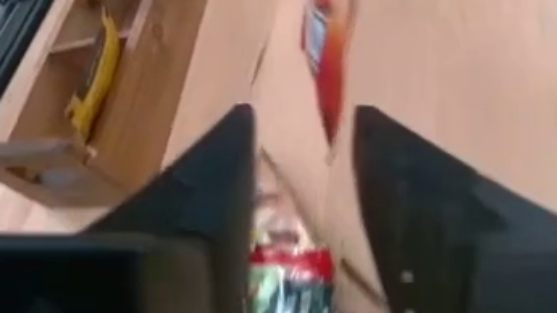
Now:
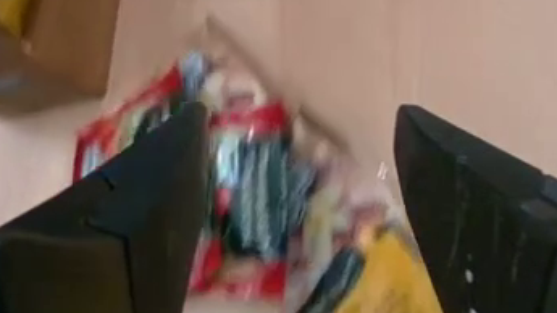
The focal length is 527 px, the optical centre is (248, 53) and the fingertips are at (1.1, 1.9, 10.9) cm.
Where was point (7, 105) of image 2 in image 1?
[54, 196]
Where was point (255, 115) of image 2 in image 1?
[300, 257]
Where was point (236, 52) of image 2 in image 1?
[286, 191]
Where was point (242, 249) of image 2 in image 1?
out of view
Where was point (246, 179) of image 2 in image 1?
out of view
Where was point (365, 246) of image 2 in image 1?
out of view
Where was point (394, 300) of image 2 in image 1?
out of view
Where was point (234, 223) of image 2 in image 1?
out of view
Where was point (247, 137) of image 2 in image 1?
[290, 277]
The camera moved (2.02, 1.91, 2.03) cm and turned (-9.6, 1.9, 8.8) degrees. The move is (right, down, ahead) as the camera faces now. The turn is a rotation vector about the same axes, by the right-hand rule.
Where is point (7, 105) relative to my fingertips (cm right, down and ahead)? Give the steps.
Match in image 1: (54, 196)
Lens distortion: small
Corrected for the turn = (54, 196) rotated by (9.6, -1.9, -8.8) degrees = (58, 134)
Parallax in x = 58 - 7 = 51 px
Pixels from centre = 58 - 248 = -190 px
Depth = (focal length * move right - pixels from centre * move ahead) / parallax = (527 * 2.02 - (-190) * 2.03) / 51 = (1064.54 - (-385.7)) / 51 = 1450.24 / 51 = 28.4 cm
Right of the camera = (x - centre x) * depth / focal length = (7 - 248) * 28.4 / 527 = -13.0 cm
Down from the camera = (y - centre y) * depth / focal length = (105 - 53) * 28.4 / 527 = 2.8 cm
From the fingertips = (right, down, depth) - fingertips = (-13.0, 2.8, 28.4) - (1.1, 1.9, 10.9) = (-14.1, 0.9, 17.5) cm
Would the fingertips close on that exact spot? no
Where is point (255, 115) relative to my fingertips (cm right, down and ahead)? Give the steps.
Match in image 1: (300, 257)
Lens distortion: small
Corrected for the turn = (300, 257) rotated by (9.6, -1.9, -8.8) degrees = (303, 152)
Parallax in x = 303 - 255 = 48 px
Pixels from centre = 303 - 248 = 55 px
Depth = (focal length * move right - pixels from centre * move ahead) / parallax = (527 * 2.02 - 55 * 2.03) / 48 = (1064.54 - 111.65) / 48 = 952.89 / 48 = 19.9 cm
Right of the camera = (x - centre x) * depth / focal length = (255 - 248) * 19.9 / 527 = 0.3 cm
Down from the camera = (y - centre y) * depth / focal length = (115 - 53) * 19.9 / 527 = 2.3 cm
From the fingertips = (right, down, depth) - fingertips = (0.3, 2.3, 19.9) - (1.1, 1.9, 10.9) = (-0.8, 0.4, 9.0) cm
Would the fingertips close on that exact spot? no
